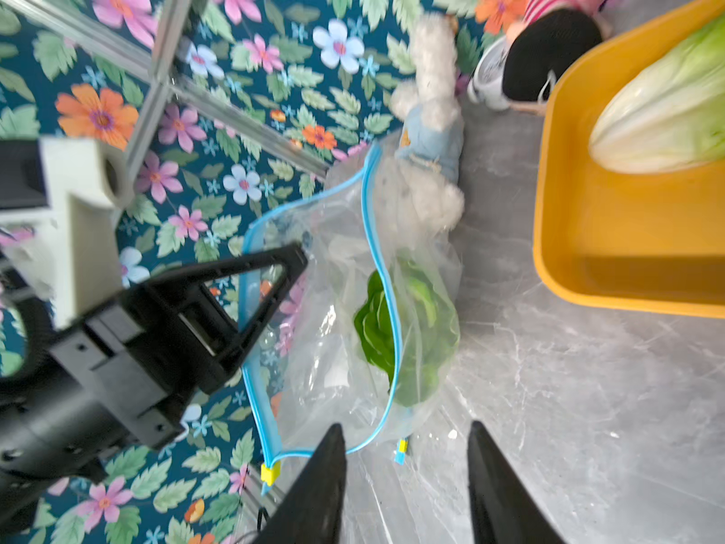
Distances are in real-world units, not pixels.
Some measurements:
[request] Estimate the distance that separates the spot at pixel x=402, y=525 and the spot at pixel x=161, y=468.
[reply] 21.8 inches
[request] From the camera, how far is the spot at pixel x=152, y=266?
[reply] 27.3 inches
[request] i need the depth for the spot at pixel x=90, y=324
[reply] 5.5 inches
